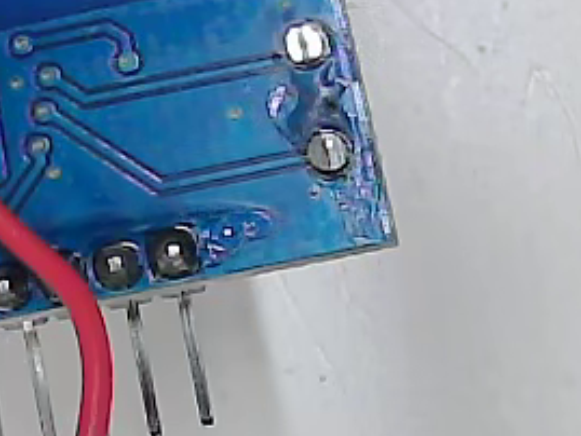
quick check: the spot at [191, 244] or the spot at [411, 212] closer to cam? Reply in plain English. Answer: In the depth comparison of the spot at [191, 244] and the spot at [411, 212], the closer one is the spot at [191, 244].
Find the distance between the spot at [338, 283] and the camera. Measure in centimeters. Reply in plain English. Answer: The estimated depth of the spot at [338, 283] from the camera is 21.8 centimetres.
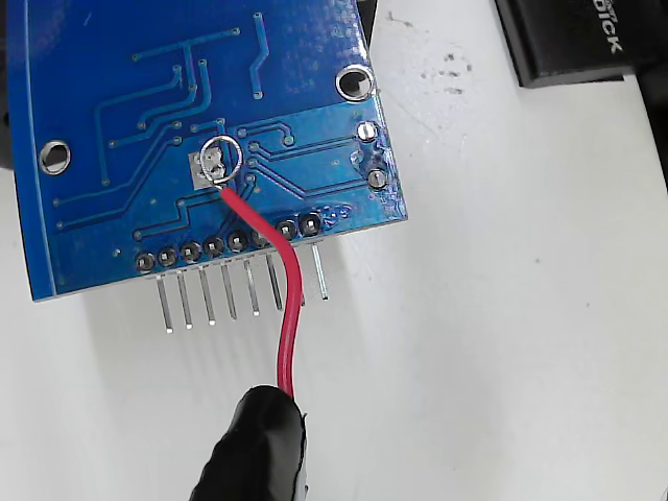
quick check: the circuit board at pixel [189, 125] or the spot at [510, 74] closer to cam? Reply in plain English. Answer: In the depth comparison of the circuit board at pixel [189, 125] and the spot at [510, 74], the closer one is the circuit board at pixel [189, 125].
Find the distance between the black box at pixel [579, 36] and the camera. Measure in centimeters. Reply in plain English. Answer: The estimated depth of the black box at pixel [579, 36] from the camera is 22.3 centimetres.
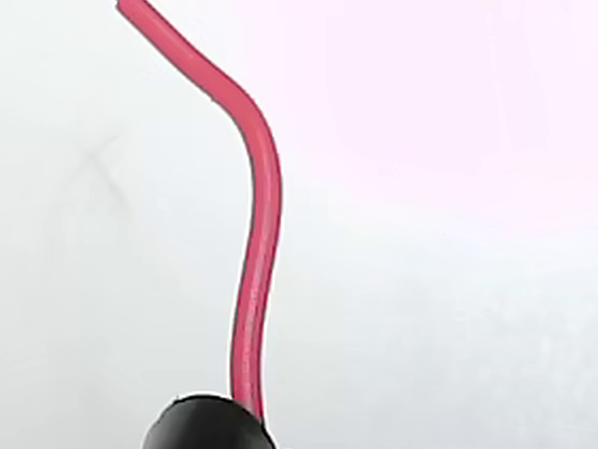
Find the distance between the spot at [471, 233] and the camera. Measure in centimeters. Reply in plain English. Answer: The estimated depth of the spot at [471, 233] from the camera is 25.1 centimetres.
